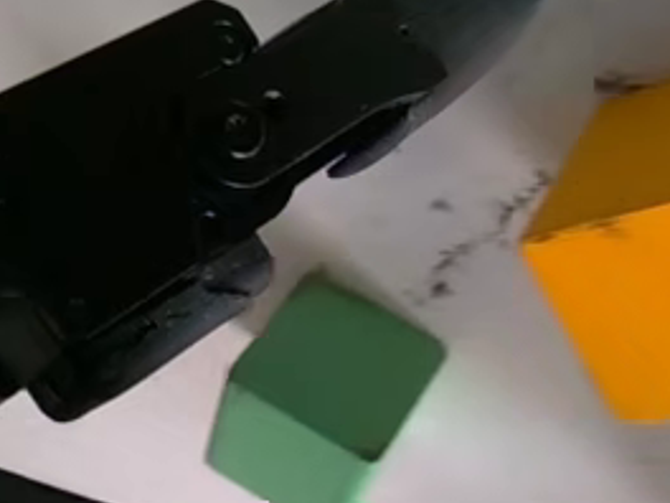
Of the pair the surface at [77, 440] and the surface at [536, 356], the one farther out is the surface at [77, 440].
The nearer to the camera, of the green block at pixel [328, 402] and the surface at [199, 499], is the green block at pixel [328, 402].
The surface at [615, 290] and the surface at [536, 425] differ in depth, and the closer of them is the surface at [615, 290].
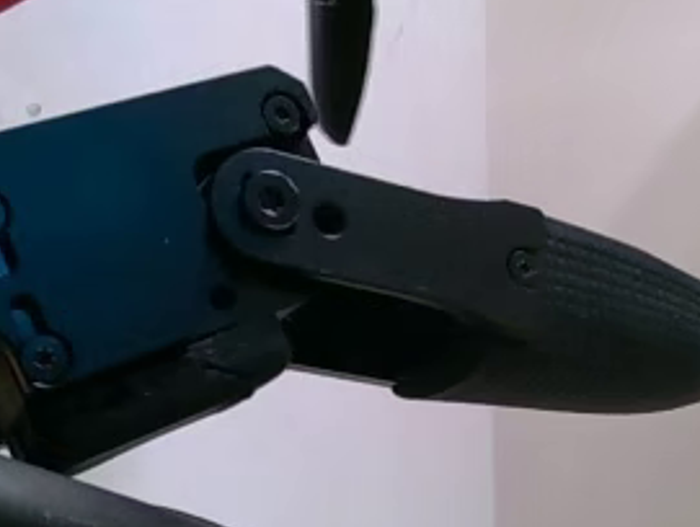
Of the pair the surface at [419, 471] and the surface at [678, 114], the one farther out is the surface at [678, 114].
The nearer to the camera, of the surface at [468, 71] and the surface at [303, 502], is the surface at [303, 502].
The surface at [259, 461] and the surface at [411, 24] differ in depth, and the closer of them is the surface at [259, 461].
